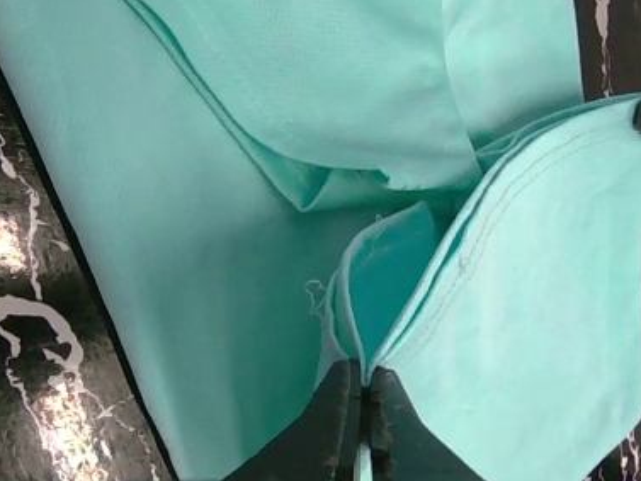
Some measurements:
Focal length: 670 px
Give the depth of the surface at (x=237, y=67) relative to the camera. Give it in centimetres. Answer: 20.1
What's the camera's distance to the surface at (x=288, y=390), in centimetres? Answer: 21.7
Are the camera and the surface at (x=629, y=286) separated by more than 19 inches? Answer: No.
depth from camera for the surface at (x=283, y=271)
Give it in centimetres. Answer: 21.6
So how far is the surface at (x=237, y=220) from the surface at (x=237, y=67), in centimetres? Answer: 4.5
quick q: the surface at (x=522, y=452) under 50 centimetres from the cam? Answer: Yes.
